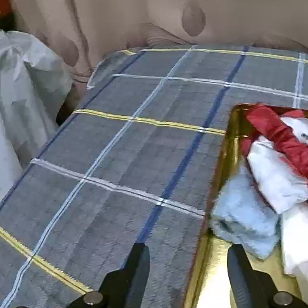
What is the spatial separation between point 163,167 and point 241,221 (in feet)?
0.397

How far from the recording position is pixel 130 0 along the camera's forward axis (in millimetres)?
463

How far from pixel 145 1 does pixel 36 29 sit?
1.245 feet

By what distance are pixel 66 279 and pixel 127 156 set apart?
157 millimetres

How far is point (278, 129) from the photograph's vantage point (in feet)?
0.636

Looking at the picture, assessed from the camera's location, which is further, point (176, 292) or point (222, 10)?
point (222, 10)

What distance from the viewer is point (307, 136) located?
0.184 metres

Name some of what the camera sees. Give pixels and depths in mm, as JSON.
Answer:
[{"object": "red scrunched fabric", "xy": [298, 156], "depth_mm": 173}, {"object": "light blue towel", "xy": [245, 222], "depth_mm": 173}]

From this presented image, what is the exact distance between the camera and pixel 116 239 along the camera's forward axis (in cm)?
22.7

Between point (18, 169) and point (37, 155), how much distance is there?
1.261 feet

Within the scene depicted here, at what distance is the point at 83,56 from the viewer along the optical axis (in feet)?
1.700

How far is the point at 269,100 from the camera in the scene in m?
0.317

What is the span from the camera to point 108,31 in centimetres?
49.9

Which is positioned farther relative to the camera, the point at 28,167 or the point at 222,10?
the point at 222,10

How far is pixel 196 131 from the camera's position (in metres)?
0.307

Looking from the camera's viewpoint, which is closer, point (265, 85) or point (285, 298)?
point (285, 298)

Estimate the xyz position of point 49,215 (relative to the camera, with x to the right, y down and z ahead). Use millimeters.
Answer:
(-121, 66, 267)

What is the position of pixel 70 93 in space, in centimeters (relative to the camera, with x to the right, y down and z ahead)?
(-28.5, -20.8, 81.6)
